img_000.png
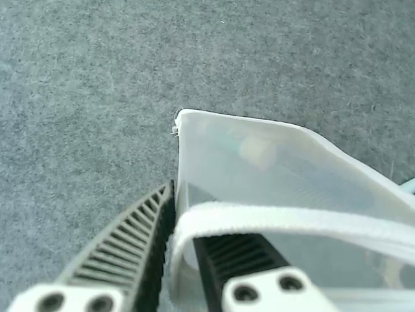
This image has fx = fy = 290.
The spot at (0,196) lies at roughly 0.253 meters from the camera.
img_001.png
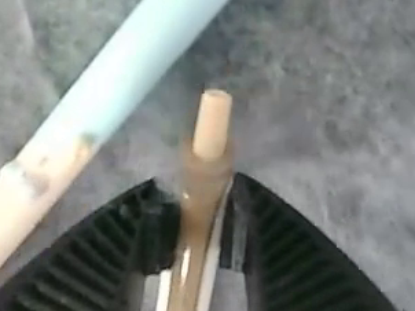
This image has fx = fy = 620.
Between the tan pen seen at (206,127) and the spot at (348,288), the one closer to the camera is the spot at (348,288).
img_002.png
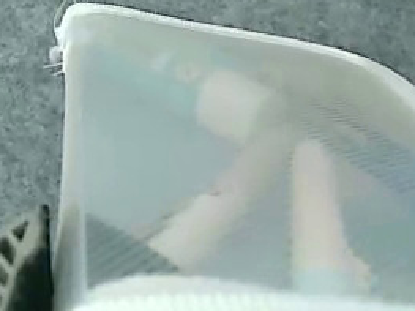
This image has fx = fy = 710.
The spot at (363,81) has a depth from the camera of 0.276 meters.
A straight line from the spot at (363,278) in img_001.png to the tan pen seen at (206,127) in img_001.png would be 0.043 meters long.
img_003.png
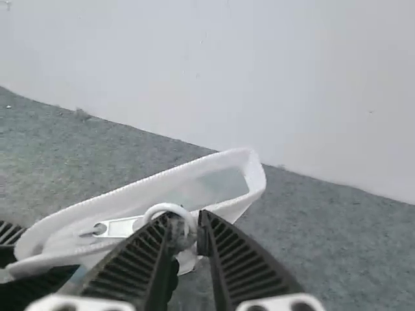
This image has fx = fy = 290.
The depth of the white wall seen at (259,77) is 0.429 meters.
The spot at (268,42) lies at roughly 0.398 meters from the camera.
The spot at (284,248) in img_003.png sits 0.359 meters from the camera.
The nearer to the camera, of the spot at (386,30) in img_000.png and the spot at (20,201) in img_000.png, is the spot at (20,201) in img_000.png.
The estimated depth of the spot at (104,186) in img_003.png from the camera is 0.415 meters.
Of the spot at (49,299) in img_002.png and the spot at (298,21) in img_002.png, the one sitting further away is the spot at (298,21) in img_002.png.
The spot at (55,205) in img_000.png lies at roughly 0.255 meters from the camera.
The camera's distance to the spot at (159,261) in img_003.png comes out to 0.095 meters.
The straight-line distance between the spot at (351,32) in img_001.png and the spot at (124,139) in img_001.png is 0.053 meters.
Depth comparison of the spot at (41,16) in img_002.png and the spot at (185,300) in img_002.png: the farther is the spot at (41,16) in img_002.png.
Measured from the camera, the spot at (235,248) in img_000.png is 0.090 meters away.
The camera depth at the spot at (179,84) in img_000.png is 0.278 meters.
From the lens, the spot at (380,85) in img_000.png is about 0.287 meters away.
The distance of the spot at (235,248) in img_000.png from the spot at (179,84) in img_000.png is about 0.215 meters.
